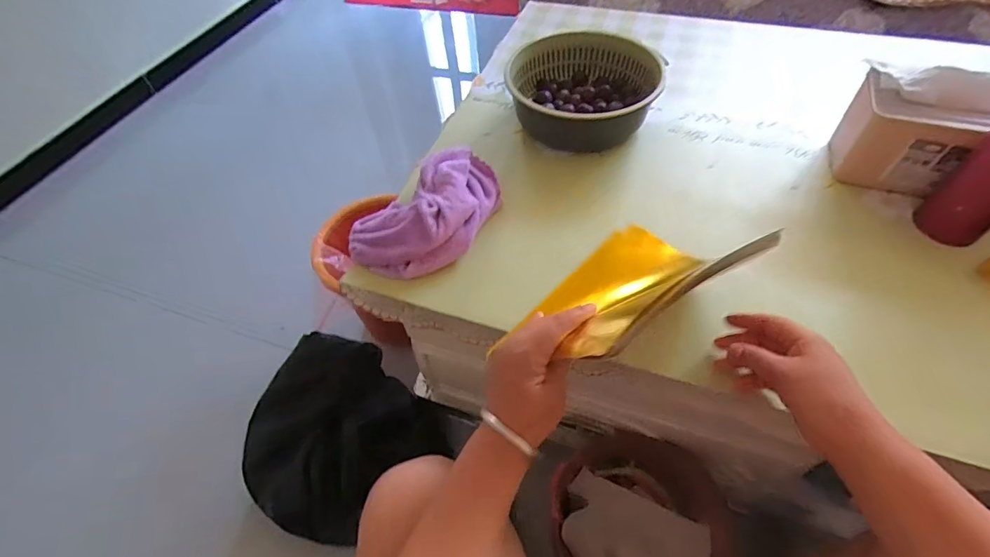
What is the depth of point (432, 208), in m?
0.561
